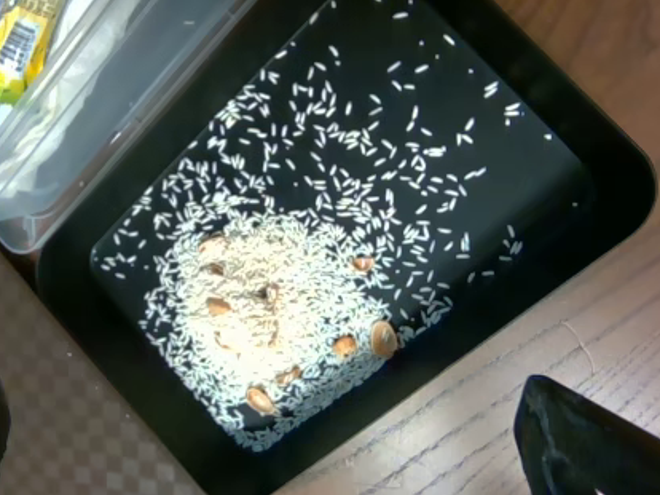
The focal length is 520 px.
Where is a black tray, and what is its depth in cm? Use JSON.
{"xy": [598, 179], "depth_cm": 24.5}
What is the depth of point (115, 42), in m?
0.254
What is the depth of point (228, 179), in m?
0.297
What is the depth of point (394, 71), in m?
0.265
